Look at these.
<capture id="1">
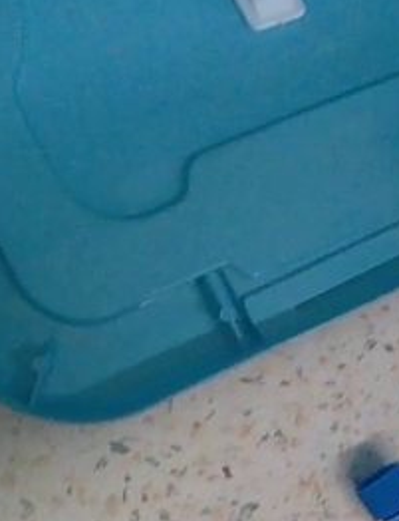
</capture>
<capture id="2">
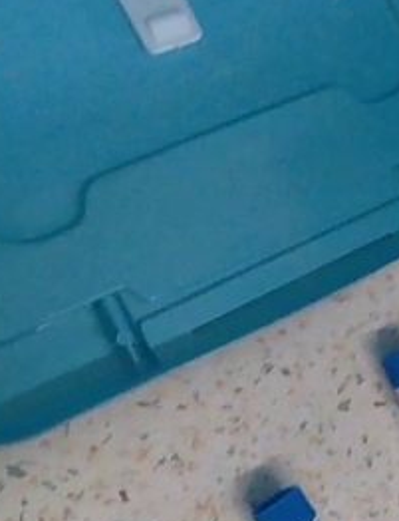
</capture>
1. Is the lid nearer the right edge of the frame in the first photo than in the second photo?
Yes.
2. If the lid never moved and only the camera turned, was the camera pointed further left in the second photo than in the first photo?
No.
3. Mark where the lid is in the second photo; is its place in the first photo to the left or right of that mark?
Right.
